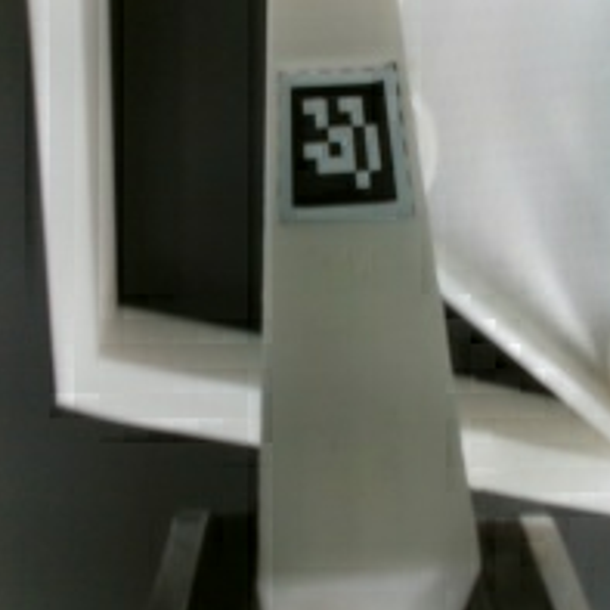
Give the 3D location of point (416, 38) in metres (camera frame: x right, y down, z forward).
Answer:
(0.053, -0.071, 0.228)

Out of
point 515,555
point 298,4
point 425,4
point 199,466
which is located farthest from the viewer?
point 199,466

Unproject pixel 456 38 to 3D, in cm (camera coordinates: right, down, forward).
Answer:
(7.2, -7.1, 22.8)

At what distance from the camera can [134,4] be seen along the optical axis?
0.745 ft

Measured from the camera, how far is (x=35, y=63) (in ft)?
0.664

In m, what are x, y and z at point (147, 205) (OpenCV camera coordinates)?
(-0.081, -0.029, 0.254)

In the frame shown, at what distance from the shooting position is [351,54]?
10.3 centimetres

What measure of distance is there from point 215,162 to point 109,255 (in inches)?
2.34

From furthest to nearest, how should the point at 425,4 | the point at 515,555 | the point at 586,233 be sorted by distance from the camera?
the point at 586,233, the point at 425,4, the point at 515,555

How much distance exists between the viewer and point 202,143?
9.64 inches

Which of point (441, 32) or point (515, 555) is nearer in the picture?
point (515, 555)

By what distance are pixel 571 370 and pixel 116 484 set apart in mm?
265

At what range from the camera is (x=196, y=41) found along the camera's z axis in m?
0.232

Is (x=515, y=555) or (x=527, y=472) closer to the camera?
(x=515, y=555)

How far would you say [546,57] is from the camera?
23.0 centimetres

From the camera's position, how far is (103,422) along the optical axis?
0.293m

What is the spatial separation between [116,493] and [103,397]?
71 millimetres

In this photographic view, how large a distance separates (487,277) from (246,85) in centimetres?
13.9

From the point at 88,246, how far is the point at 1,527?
15.8cm

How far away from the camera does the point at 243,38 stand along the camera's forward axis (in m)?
0.231

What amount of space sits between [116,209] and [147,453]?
0.293ft

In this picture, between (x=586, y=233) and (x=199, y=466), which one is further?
(x=199, y=466)

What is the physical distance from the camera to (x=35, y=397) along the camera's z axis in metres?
0.288
